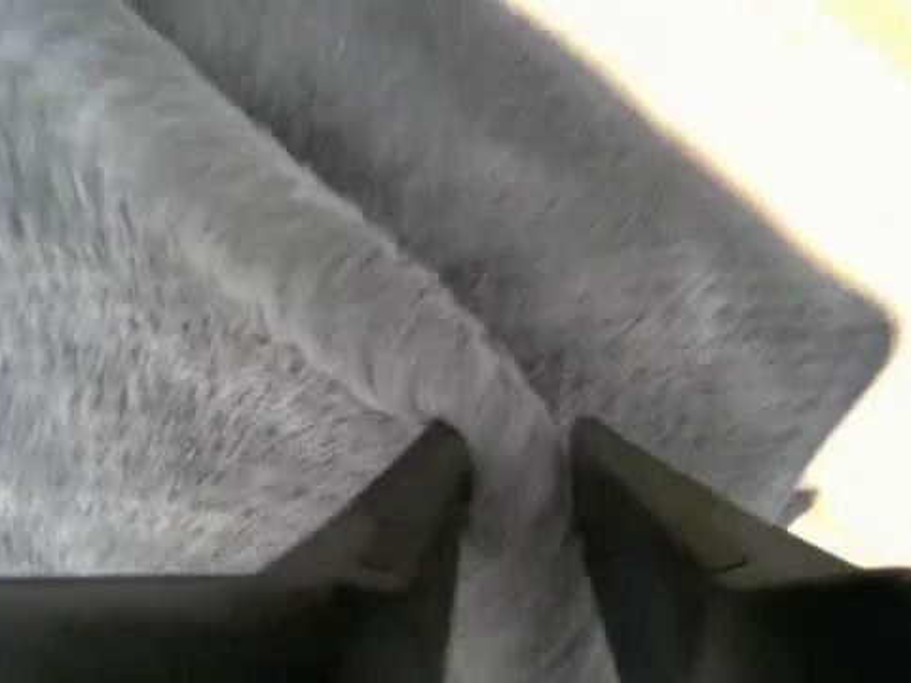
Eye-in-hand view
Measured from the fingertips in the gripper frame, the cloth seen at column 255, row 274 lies 4.8 centimeters left, 2.9 centimeters up and 1.2 centimeters forward.
